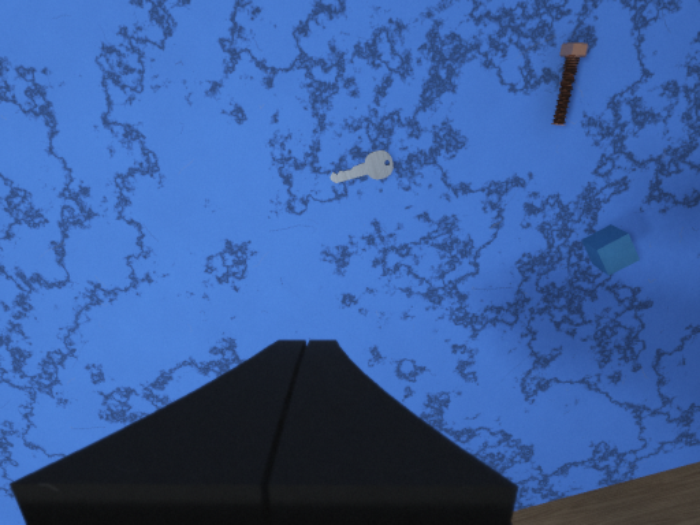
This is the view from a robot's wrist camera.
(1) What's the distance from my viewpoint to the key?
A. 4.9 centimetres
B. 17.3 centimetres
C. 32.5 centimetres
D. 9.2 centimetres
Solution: C
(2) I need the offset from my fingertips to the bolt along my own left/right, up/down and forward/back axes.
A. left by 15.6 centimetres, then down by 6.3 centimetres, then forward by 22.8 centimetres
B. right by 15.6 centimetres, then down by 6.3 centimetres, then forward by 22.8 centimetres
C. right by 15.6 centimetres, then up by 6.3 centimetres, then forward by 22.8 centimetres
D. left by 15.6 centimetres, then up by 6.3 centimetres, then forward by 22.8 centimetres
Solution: C
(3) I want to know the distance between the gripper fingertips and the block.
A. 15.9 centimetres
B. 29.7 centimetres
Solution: B
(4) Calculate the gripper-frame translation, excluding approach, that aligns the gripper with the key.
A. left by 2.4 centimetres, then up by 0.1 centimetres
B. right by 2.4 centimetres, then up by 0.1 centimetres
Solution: B
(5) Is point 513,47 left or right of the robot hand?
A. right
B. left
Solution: A
